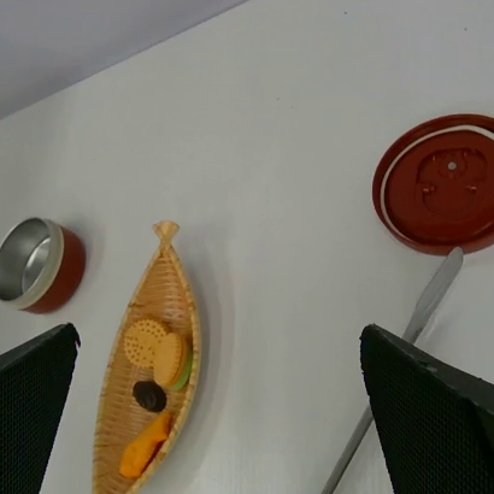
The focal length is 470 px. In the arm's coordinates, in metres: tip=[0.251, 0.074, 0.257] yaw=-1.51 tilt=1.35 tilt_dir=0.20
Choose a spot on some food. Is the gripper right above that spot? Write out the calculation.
Food: at (139, 452)
Spot straight below the gripper: (394, 417)
Offset right in the image ≈ -0.212 m
Offset up in the image ≈ -0.019 m
Image right, in the arm's axes = (cos(yaw), sin(yaw)) = (cos(-1.51), sin(-1.51)) = (0.061, -0.998)
Image up, in the arm's axes = (-sin(yaw), cos(yaw)) = (0.998, 0.061)
Move = offset right * image right + offset up * image up = -0.212 * (0.061, -0.998) + (-0.019) * (0.998, 0.061) = (-0.032, 0.210) m
New position = tip + move = (0.251, 0.074) + (-0.032, 0.210) = (0.219, 0.284) m
Length of the move = sqrt((-0.032)^2 + 0.210^2) = 0.212 m
Lined up (within 0.02 m)? 0.212 >= 0.02, so no
